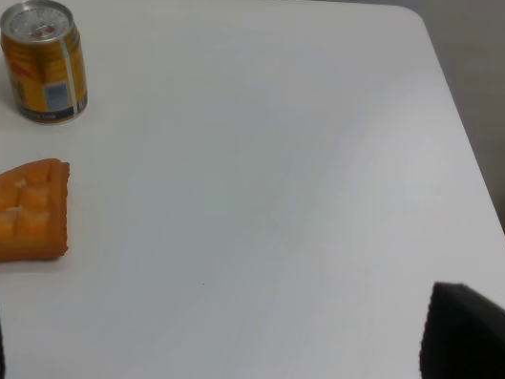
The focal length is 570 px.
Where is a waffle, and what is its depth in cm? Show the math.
Pixel: (11, 221)
Opposite edges: (4, 172), (11, 261)
Size in pixels = sqrt((11 - 4)**2 + (261 - 172)**2) = 89 px
Real size ~ 7.0 cm
Depth = focal length * real size / size in pixels = 570 * 7.0 / 89 = 44.8 cm
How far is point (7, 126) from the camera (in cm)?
52.2
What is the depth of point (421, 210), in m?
0.486
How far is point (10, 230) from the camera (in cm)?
41.6
